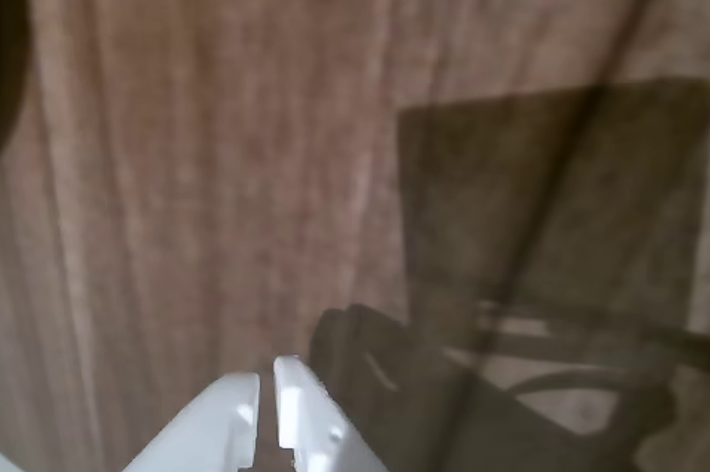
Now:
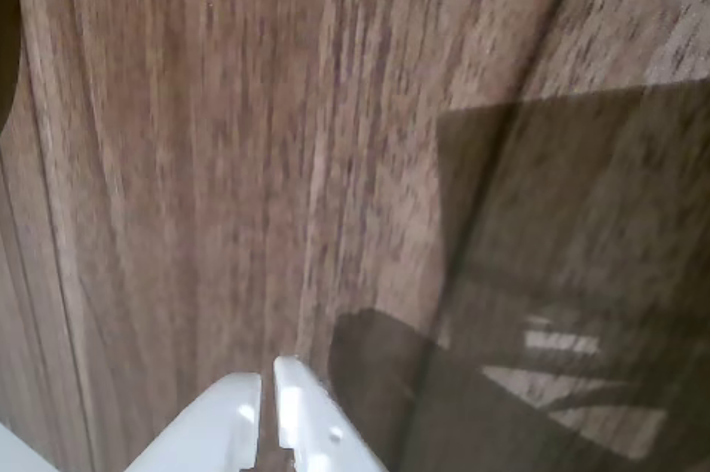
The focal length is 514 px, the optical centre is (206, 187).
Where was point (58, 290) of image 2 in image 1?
[64, 313]
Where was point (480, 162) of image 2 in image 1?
[544, 182]
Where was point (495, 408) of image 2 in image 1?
[549, 431]
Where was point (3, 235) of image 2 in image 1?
[3, 256]
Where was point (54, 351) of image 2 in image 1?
[57, 376]
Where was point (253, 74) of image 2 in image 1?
[293, 91]
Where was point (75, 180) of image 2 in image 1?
[87, 199]
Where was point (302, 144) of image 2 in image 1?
[345, 163]
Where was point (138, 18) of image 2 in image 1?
[165, 32]
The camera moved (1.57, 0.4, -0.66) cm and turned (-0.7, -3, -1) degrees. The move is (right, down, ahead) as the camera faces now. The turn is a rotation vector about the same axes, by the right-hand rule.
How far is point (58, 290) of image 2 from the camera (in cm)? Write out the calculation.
Match in image 1: (64, 313)
Lens distortion: small
Without the rotation = (64, 313) rotated by (0.7, 3, 1) degrees = (91, 303)
Disparity in x = 91 - 58 = 33 px
Pixels from centre = 91 - 206 = -115 px
Depth = (focal length · move right - pixels from centre · move ahead) / disparity = (514 · 1.57 - (-115) · (-0.66)) / 33 = (806.98 - 75.9) / 33 = 731.08 / 33 = 22.2 cm
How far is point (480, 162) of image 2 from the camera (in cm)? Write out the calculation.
Match in image 1: (544, 182)
Lens distortion: small
Without the rotation = (544, 182) rotated by (0.7, 3, 1) degrees = (584, 182)
Disparity in x = 584 - 480 = 104 px
Pixels from centre = 584 - 206 = 378 px
Depth = (focal length · move right - pixels from centre · move ahead) / disparity = (514 · 1.57 - 378 · (-0.66)) / 104 = (806.98 - (-249.48)) / 104 = 1056.46 / 104 = 10.2 cm
